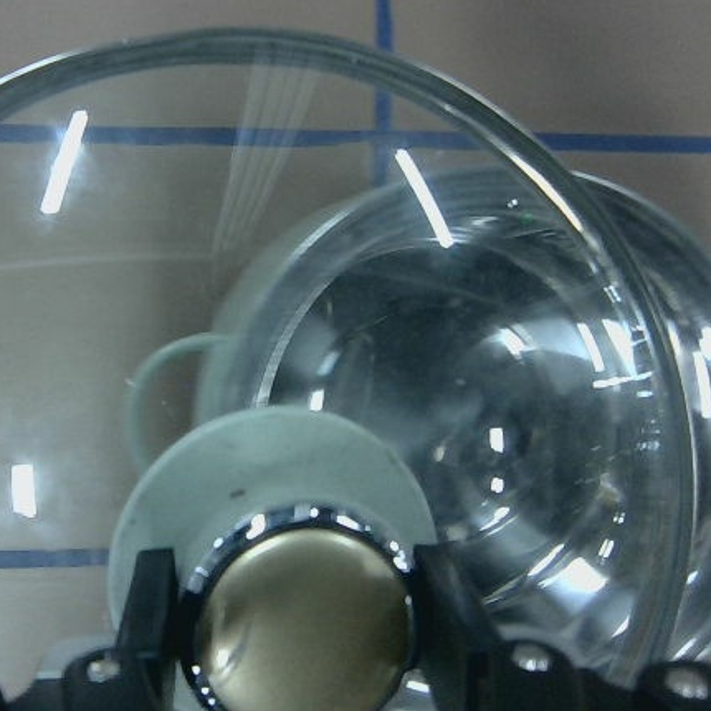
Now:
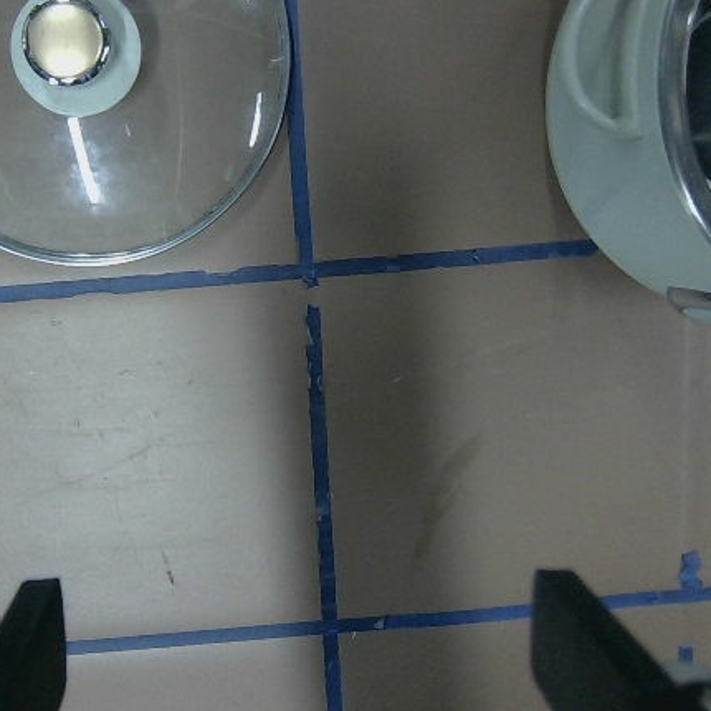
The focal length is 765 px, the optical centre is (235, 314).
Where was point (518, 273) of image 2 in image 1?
hidden
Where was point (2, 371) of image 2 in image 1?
out of view
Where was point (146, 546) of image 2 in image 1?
out of view
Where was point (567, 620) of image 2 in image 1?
on the gripper
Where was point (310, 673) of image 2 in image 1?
out of view
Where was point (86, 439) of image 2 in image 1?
out of view
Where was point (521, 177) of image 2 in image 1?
hidden
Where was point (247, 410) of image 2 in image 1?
out of view
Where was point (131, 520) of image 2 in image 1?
out of view
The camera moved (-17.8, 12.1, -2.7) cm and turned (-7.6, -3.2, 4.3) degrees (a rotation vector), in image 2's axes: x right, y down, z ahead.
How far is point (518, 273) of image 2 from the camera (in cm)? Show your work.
Same point in image 1: hidden, so can't triangulate
Depth by eye ≈ 47.0 cm
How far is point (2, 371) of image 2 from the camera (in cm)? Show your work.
Same point in image 1: out of view, so can't triangulate
Depth by eye ≈ 47.2 cm
